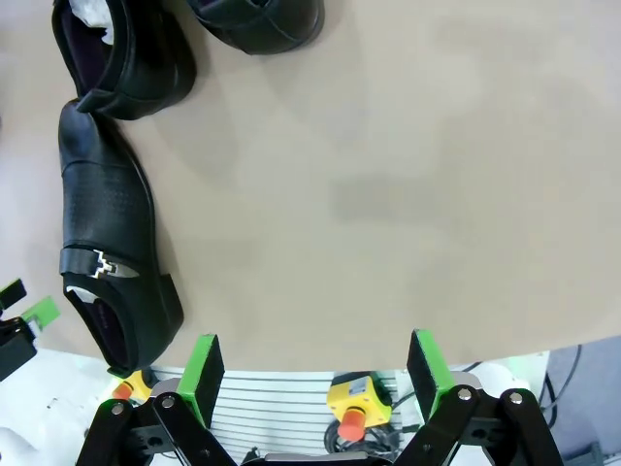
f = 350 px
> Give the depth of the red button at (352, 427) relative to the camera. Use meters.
0.447 m
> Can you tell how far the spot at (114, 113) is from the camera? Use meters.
0.211 m
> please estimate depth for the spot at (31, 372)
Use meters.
0.598 m
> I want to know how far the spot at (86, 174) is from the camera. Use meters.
0.267 m
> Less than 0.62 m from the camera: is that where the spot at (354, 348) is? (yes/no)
yes
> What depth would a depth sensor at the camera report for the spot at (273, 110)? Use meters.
0.252 m
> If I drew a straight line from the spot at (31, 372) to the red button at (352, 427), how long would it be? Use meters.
0.734 m
